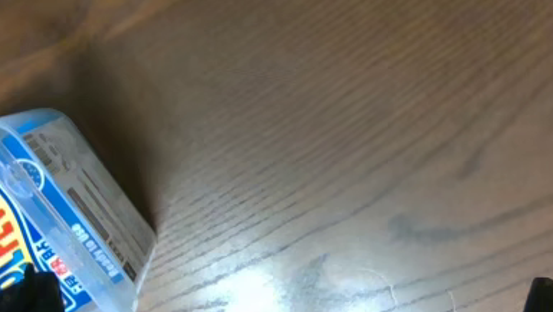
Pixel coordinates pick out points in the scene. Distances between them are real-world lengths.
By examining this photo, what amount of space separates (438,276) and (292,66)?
17.1cm

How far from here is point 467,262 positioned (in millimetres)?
309

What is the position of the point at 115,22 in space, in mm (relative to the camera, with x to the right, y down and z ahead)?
(-91, -76, 265)

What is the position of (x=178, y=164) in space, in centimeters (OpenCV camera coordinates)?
(-5.9, 0.5, 28.8)

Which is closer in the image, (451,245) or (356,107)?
(356,107)

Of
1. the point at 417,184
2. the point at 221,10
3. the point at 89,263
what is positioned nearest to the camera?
the point at 89,263

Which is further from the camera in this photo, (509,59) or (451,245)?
(451,245)

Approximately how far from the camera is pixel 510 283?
314mm

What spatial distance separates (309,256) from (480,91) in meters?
0.149

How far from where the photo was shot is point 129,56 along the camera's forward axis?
27.0 cm

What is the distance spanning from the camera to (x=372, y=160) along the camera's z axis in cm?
28.9

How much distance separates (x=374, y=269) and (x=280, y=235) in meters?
0.067

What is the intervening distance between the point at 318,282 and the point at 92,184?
0.506 feet

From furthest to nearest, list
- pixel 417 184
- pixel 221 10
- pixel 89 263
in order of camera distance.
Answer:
pixel 417 184 → pixel 221 10 → pixel 89 263

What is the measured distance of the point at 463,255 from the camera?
0.308m

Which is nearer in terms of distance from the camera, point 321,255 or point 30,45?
point 30,45

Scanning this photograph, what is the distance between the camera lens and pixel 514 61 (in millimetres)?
274

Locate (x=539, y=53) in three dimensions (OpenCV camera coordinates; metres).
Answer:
(0.159, -0.062, 0.273)

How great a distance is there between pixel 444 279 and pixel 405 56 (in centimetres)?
15.2

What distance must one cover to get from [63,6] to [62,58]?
29 mm

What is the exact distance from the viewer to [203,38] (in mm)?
268

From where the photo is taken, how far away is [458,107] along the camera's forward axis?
0.923ft

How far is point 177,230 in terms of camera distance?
0.981 feet
